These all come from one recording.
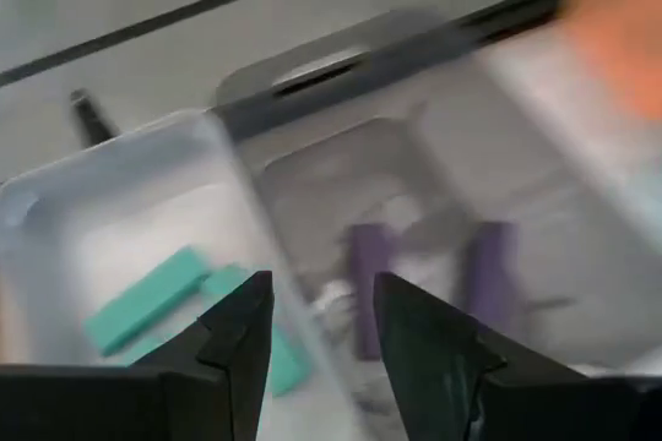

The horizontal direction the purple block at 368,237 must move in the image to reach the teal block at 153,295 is left.
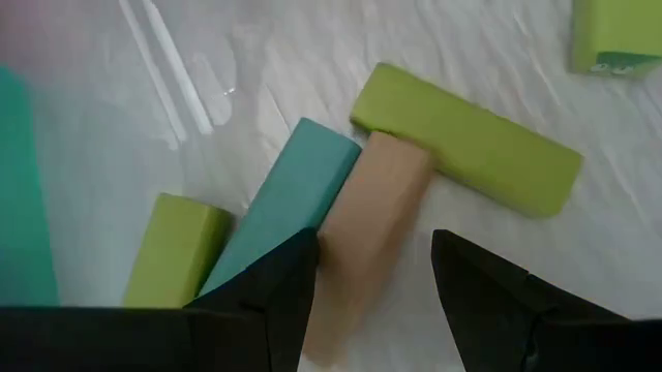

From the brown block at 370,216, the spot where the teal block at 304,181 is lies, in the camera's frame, 0.8 inches to the left, 0.4 inches up and 0.1 inches forward.
